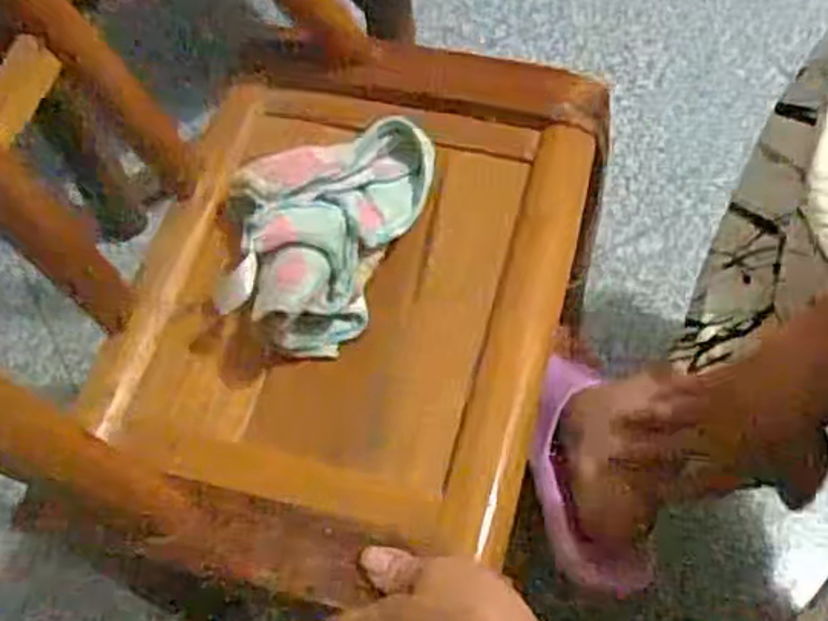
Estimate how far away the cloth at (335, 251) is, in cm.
52.5
